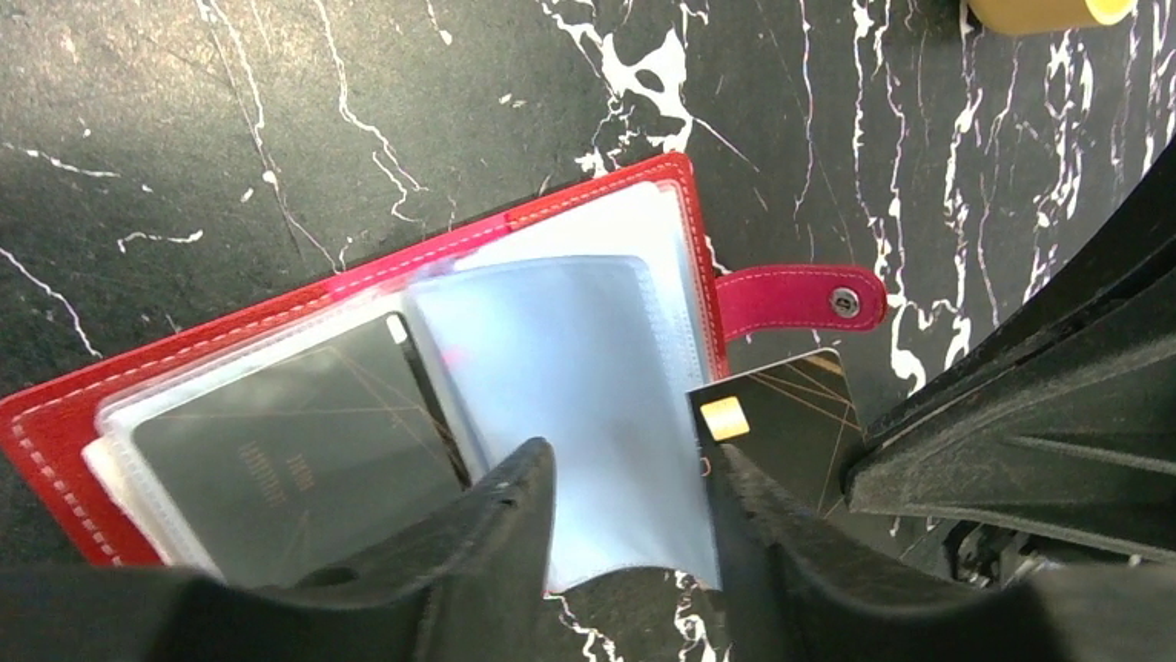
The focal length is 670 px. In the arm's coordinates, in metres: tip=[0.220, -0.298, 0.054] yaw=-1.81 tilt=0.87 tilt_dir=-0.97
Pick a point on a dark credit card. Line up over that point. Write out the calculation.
Dark credit card: pixel (304, 460)
Where the gripper would land: (628, 454)
Gap right in the image ≈ -0.060 m
Gap up in the image ≈ 0.004 m
Image right, in the arm's axes = (cos(yaw), sin(yaw)) = (cos(-1.81), sin(-1.81)) = (-0.237, -0.972)
Image up, in the arm's axes = (-sin(yaw), cos(yaw)) = (0.972, -0.237)
Move = gap right × image right + gap up × image up = -0.060 × (-0.237, -0.972) + 0.004 × (0.972, -0.237) = (0.018, 0.057) m
New position = tip + move = (0.220, -0.298) + (0.018, 0.057) = (0.238, -0.241) m
Length of the move = √(0.018² + 0.057²) = 0.060 m
Lined up to begin with (within 0.02 m)? 0.060 ≥ 0.02, so no
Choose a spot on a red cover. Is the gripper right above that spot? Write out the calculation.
Red cover: pixel (46, 413)
Where the gripper would land: (628, 454)
Gap right in the image ≈ -0.098 m
Gap up in the image ≈ 0.019 m
Image right, in the arm's axes = (cos(yaw), sin(yaw)) = (cos(-1.81), sin(-1.81)) = (-0.237, -0.972)
Image up, in the arm's axes = (-sin(yaw), cos(yaw)) = (0.972, -0.237)
Move = gap right × image right + gap up × image up = -0.098 × (-0.237, -0.972) + 0.019 × (0.972, -0.237) = (0.042, 0.091) m
New position = tip + move = (0.220, -0.298) + (0.042, 0.091) = (0.262, -0.207) m
Length of the move = √(0.042² + 0.091²) = 0.100 m
Lined up (within 0.02 m)? 0.100 ≥ 0.02, so no
